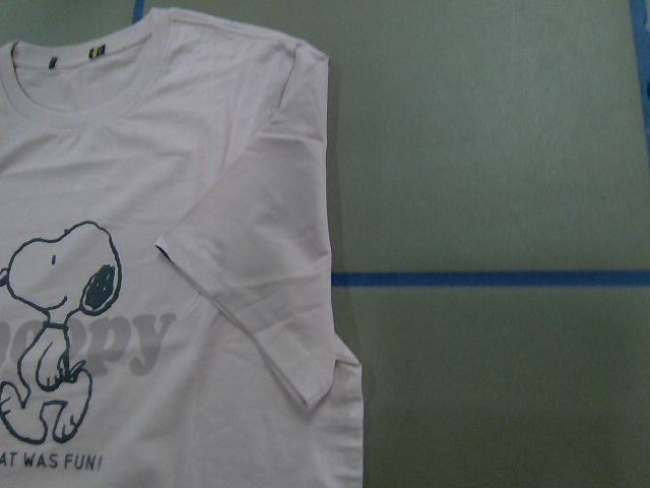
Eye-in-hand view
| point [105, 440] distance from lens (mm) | 335 |
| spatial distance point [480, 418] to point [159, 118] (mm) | 332 |
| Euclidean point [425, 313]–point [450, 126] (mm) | 132 |
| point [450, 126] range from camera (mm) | 330 |
